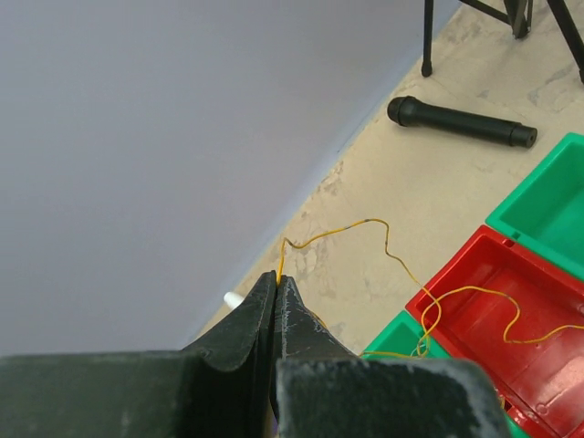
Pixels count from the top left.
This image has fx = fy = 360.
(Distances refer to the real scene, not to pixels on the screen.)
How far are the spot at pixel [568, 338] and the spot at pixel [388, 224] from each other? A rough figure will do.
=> ~260 millimeters
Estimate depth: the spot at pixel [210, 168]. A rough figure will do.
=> Depth: 628 millimeters.
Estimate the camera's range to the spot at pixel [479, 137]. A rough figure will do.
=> Approximately 484 millimeters.
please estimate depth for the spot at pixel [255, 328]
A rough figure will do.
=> I'd say 87 millimeters.
